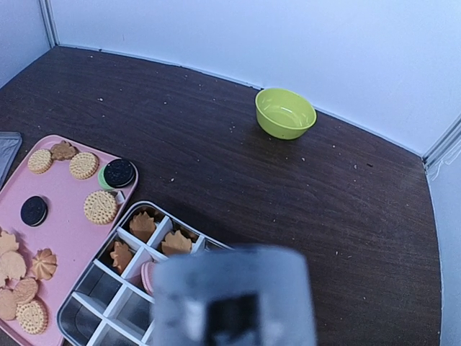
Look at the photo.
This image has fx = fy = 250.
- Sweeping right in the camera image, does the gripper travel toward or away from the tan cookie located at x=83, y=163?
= away from
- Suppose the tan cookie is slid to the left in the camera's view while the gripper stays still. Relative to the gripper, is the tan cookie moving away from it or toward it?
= away from it
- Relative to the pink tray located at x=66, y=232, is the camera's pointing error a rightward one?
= yes
